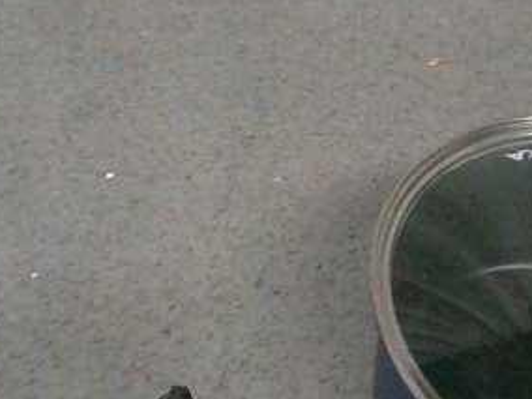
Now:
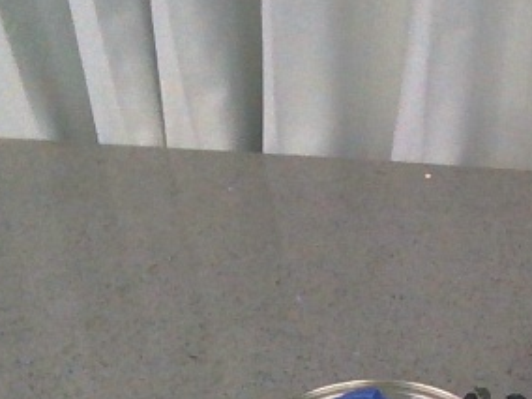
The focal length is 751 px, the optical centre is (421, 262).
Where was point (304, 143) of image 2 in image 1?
out of view
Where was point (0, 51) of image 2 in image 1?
out of view
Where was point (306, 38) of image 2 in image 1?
out of view
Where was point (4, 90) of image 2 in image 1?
out of view
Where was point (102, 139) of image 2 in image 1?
out of view
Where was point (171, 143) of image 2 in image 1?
out of view
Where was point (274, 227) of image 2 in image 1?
out of view
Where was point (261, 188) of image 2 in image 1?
out of view
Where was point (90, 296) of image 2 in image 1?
out of view
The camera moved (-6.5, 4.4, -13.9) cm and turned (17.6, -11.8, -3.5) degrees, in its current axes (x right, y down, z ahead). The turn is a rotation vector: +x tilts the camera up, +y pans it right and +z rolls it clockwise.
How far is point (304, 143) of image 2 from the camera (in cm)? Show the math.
Same point in image 1: out of view, so can't triangulate
Estimated depth ≈ 74.0 cm
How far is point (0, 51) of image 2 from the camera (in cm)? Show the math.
Same point in image 1: out of view, so can't triangulate
Estimated depth ≈ 70.7 cm
